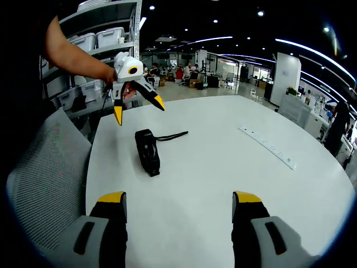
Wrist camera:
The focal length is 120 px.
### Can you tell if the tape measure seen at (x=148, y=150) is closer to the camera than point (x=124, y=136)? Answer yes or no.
yes

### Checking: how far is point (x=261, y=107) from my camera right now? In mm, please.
The depth is 766 millimeters.

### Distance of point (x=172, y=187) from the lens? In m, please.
Close to 0.241 meters.

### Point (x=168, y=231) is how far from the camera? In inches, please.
I'd say 6.4 inches.

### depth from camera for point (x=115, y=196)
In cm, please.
Roughly 9.4 centimeters from the viewpoint.

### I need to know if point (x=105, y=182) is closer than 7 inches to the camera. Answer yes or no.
no

